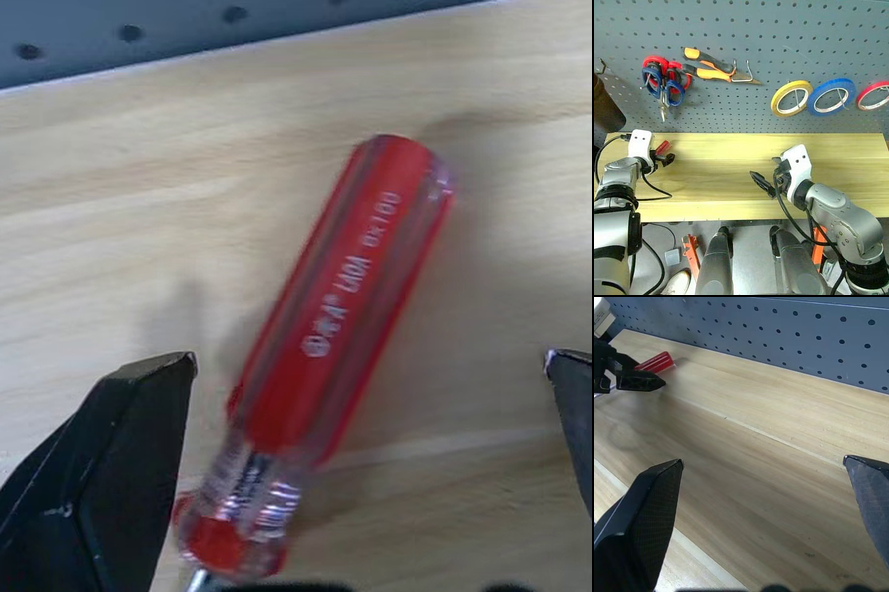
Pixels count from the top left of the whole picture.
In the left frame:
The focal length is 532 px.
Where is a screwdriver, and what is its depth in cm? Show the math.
Location: (338, 335)
Endpoints: (212, 571), (415, 141)
Size in pixels = √((415 - 212)² + (571 - 141)²) = 476 px
Actual size ≈ 9.0 cm
Depth = focal length · actual size / size in pixels = 532 · 9.0 / 476 = 10.1 cm
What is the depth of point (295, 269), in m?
0.11
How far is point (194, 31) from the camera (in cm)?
12.7
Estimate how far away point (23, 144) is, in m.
0.13
